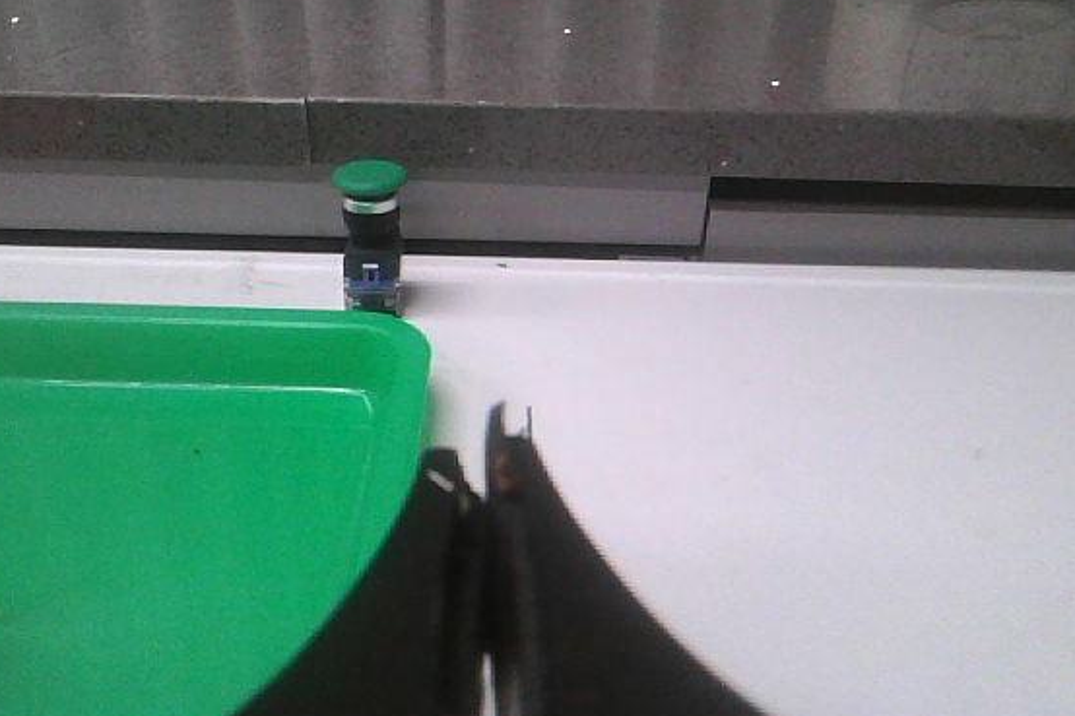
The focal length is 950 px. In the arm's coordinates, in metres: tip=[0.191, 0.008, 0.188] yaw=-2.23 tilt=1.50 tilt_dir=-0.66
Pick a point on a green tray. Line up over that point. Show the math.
Green tray: at (117, 503)
Spot straight below the gripper: below the picture
Gap right in the picture ≈ -0.142 m
Gap up in the picture ≈ 0.203 m
Picture right, in the arm's axes = (cos(yaw), sin(yaw)) = (cos(-2.23), sin(-2.23)) = (-0.612, -0.790)
Picture up, in the arm's axes = (-sin(yaw), cos(yaw)) = (0.790, -0.612)
Move = gap right · picture right + gap up · picture up = -0.142 · (-0.612, -0.790) + 0.203 · (0.790, -0.612) = (0.247, -0.012) m
Goal = tip + move = (0.191, 0.008) + (0.247, -0.012) = (0.438, -0.004) m
Length of the move = √(0.247² + (-0.012)²) = 0.247 m
Already lined up (within 0.02 m)? 0.247 ≥ 0.02, so no
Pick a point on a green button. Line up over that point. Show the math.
Green button: at (367, 181)
Spot straight below the gripper: below the picture
Gap right in the picture ≈ -0.054 m
Gap up in the picture ≈ 0.353 m
Picture right, in the arm's axes = (cos(yaw), sin(yaw)) = (cos(-2.23), sin(-2.23)) = (-0.612, -0.790)
Picture up, in the arm's axes = (-sin(yaw), cos(yaw)) = (0.790, -0.612)
Move = gap right · picture right + gap up · picture up = -0.054 · (-0.612, -0.790) + 0.353 · (0.790, -0.612) = (0.312, -0.173) m
Goal = tip + move = (0.191, 0.008) + (0.312, -0.173) = (0.503, -0.165) m
Length of the move = √(0.312² + (-0.173)²) = 0.357 m
Already lined up (within 0.02 m)? 0.357 ≥ 0.02, so no
